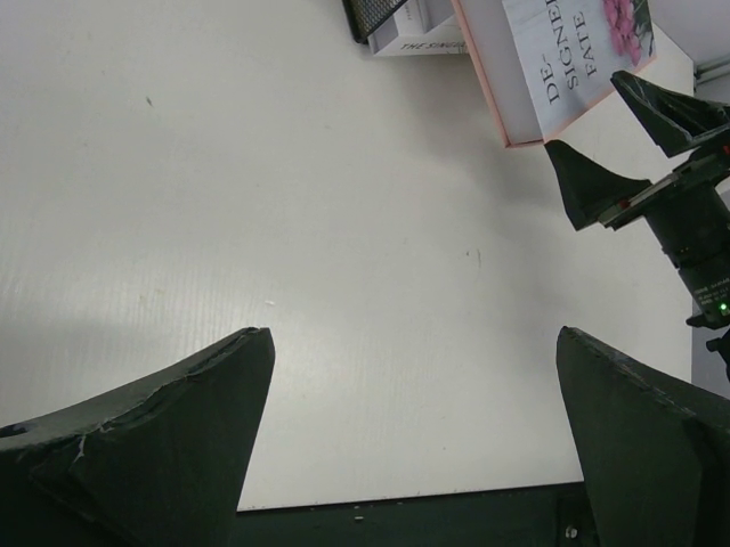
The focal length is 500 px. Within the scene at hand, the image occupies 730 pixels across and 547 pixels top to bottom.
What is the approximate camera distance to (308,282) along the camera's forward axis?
39.9cm

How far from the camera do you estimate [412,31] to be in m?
0.400

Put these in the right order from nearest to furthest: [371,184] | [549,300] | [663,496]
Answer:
[663,496]
[371,184]
[549,300]

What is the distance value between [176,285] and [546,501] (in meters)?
0.454

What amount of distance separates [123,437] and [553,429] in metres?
0.552

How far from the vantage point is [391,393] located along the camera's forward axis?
43.2cm

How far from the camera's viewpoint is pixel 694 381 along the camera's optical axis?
0.746m

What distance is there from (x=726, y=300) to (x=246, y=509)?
0.394m

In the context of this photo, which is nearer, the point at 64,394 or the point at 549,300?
the point at 64,394

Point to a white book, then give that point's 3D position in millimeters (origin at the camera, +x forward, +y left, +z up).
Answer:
[423,37], at (410, -49, 199)

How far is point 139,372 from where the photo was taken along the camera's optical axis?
33.0cm

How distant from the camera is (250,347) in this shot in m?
0.132

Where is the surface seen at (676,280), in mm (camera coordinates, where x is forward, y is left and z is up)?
(739, -502, -12)

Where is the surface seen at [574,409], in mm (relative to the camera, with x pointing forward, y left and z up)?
(125, -56, -37)

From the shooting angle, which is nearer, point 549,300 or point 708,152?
point 708,152

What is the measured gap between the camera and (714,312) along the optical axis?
0.359 meters

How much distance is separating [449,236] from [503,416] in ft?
0.653

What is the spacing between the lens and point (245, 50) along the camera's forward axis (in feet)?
1.279
